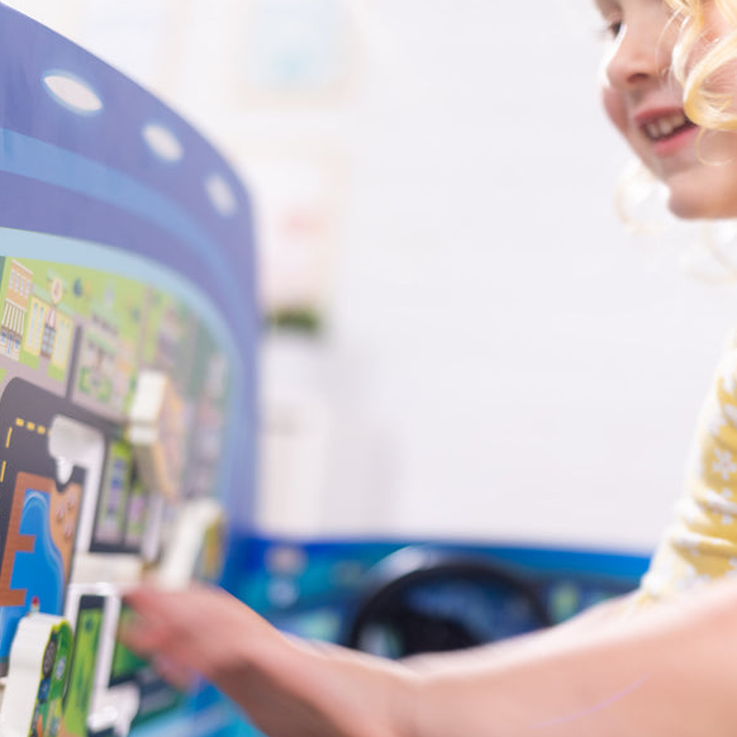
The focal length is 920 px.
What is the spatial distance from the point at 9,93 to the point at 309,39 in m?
1.43

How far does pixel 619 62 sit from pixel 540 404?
964mm

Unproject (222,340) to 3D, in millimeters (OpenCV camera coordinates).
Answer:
(-114, -22, 724)

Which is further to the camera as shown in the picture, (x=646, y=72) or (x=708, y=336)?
(x=708, y=336)

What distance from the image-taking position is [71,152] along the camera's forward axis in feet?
1.56

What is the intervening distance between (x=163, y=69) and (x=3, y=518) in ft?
5.19

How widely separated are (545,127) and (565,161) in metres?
0.07

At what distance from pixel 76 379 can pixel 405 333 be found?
1046mm

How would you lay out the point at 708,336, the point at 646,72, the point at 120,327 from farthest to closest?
the point at 708,336
the point at 120,327
the point at 646,72

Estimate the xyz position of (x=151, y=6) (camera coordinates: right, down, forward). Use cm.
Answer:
(-42, -71, 184)

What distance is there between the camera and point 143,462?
57 cm

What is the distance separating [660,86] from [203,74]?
4.95 ft

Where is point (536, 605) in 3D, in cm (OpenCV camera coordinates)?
(15, 22, 82)

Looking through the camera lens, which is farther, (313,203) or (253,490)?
(313,203)

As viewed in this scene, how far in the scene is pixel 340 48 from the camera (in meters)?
1.73

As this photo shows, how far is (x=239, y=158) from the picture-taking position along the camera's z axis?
1781 mm

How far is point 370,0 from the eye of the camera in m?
1.68

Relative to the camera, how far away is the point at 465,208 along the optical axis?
152cm

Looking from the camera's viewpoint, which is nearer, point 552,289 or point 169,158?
point 169,158

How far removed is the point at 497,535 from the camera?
1349mm

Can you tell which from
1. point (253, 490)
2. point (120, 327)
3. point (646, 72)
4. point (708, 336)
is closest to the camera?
point (646, 72)

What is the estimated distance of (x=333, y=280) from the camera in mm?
1608

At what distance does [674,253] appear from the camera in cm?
123
